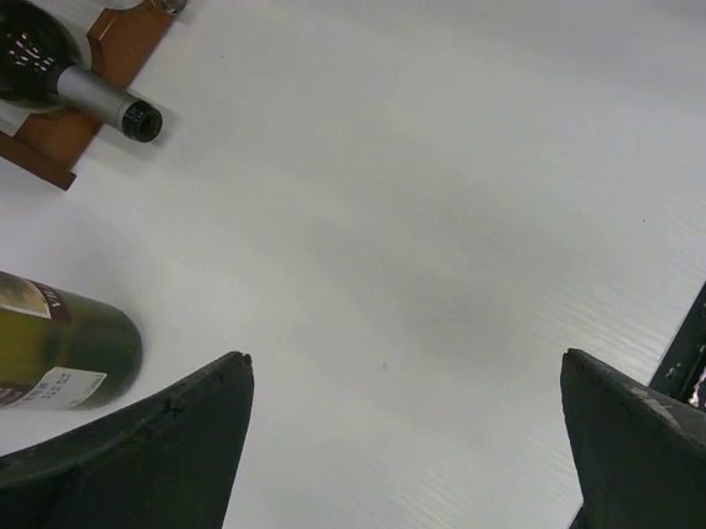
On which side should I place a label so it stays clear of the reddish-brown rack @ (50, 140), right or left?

right

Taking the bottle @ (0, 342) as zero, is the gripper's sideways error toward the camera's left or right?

right

